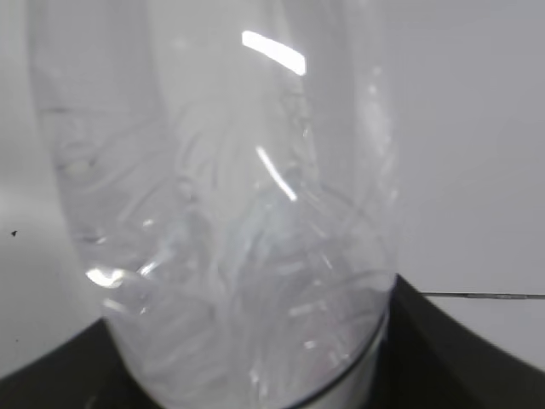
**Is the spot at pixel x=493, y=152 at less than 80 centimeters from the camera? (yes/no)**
yes

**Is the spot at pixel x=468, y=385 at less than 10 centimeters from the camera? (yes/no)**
yes

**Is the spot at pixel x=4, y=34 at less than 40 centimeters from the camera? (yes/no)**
yes

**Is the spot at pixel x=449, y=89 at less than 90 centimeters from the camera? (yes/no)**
yes

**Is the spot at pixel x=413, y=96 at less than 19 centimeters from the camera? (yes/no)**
no

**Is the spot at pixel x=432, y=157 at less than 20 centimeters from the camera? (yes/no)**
no

